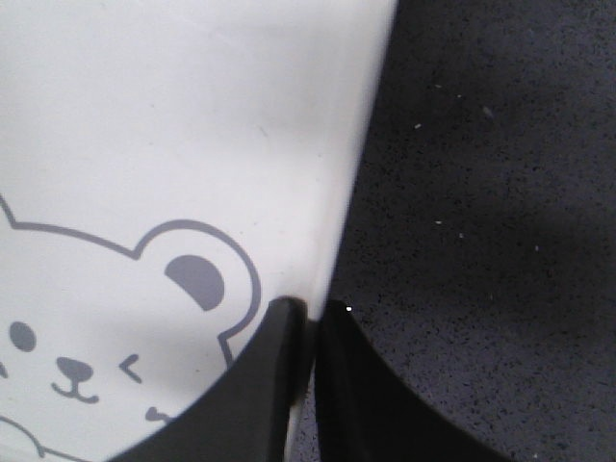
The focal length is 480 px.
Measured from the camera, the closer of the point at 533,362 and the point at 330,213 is the point at 330,213.
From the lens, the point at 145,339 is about fourteen centimetres away.
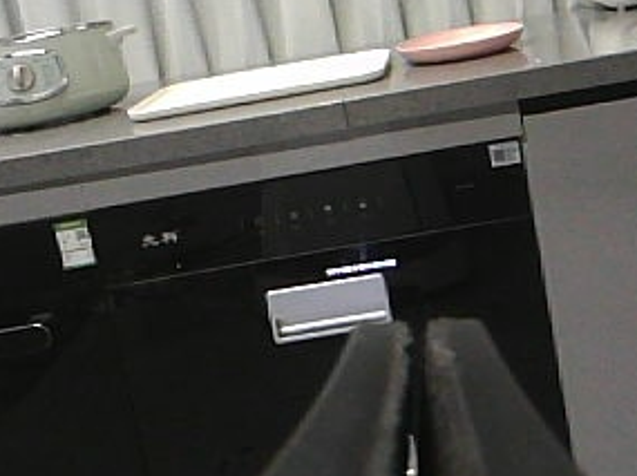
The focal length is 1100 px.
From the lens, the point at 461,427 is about nine centimetres away.
